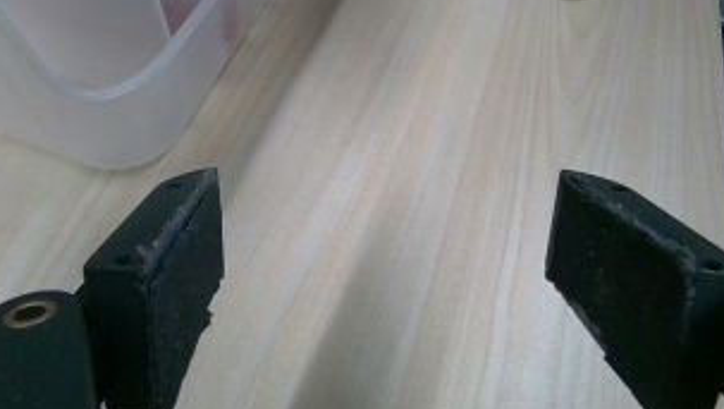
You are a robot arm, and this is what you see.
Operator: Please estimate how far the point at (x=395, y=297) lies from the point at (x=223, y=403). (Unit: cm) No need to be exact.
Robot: about 6cm
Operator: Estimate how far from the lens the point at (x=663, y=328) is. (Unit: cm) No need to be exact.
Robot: about 8cm
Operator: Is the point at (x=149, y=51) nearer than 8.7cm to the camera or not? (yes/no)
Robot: no
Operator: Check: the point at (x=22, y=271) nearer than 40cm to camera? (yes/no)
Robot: yes
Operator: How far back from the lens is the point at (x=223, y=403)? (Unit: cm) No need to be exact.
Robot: about 15cm
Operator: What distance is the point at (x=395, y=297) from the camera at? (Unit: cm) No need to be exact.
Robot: about 17cm
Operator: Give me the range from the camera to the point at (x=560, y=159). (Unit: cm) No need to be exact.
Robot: about 21cm
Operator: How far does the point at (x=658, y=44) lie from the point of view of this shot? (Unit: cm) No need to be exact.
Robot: about 25cm
